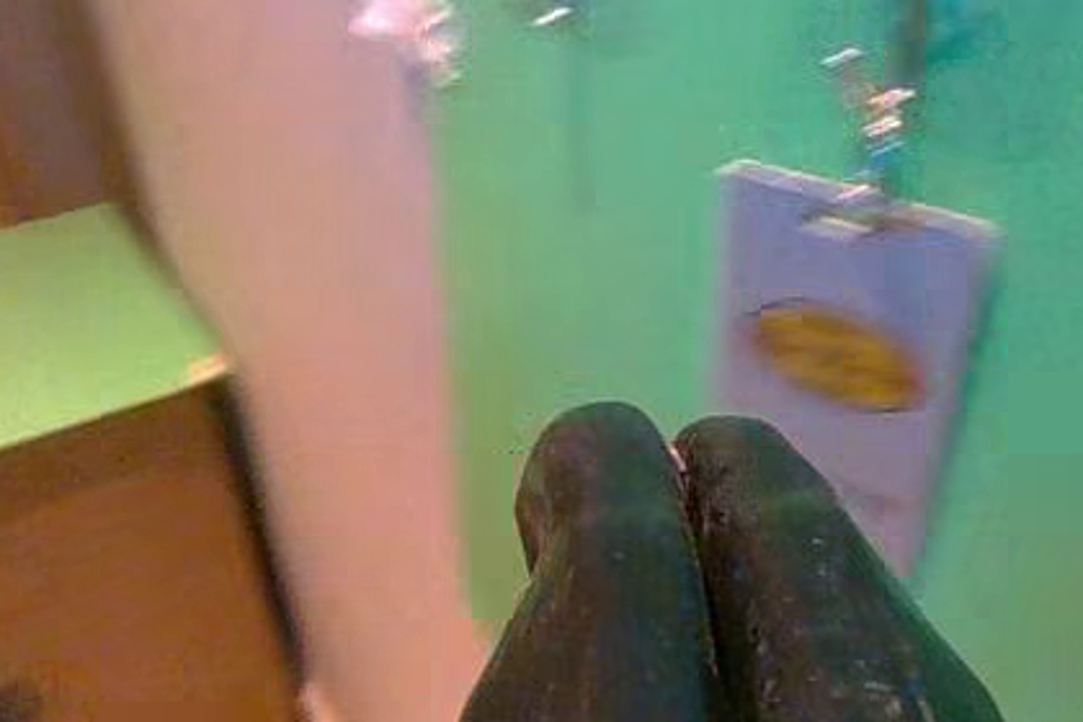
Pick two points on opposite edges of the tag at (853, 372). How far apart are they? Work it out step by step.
Real span ≈ 4.9 cm
Edges: (720, 341), (958, 398)
Apparent span = √((958 - 720)² + (398 - 341)²) = 245 px
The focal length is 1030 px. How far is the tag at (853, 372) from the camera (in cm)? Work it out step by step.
Depth = focal length × real span / apparent span = 1030 × 4.9 / 245 = 20.6 cm
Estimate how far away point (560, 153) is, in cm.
26.4
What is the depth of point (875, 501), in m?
0.205
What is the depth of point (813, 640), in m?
0.065
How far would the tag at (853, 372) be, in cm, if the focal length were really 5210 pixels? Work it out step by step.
Depth = focal length × real span / apparent span = 5210 × 4.9 / 245 = 104.2 cm
